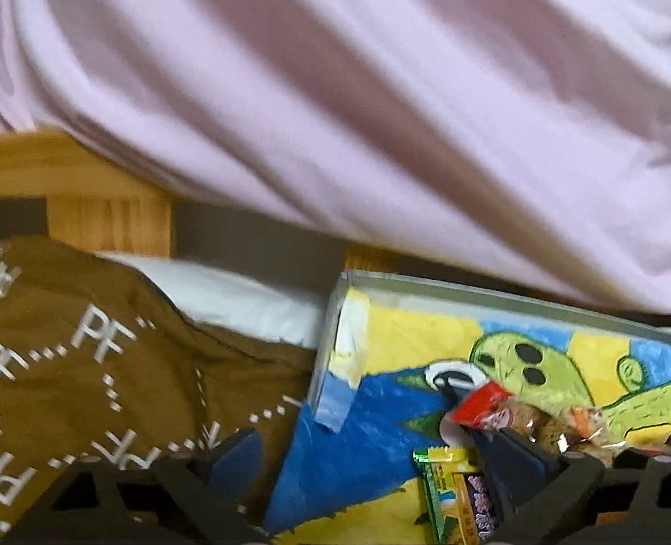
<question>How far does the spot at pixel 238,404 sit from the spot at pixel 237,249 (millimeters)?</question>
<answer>Just about 141 millimeters.</answer>
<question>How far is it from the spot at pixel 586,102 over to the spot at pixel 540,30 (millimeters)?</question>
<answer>84 millimeters or so.</answer>
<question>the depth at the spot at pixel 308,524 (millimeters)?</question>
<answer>Looks like 171 millimeters.</answer>
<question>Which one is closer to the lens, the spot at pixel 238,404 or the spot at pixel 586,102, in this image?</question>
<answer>It's the spot at pixel 238,404.</answer>
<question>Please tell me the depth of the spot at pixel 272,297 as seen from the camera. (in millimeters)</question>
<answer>321 millimeters, roughly.</answer>
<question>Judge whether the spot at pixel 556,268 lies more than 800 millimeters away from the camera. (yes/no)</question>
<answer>No.</answer>
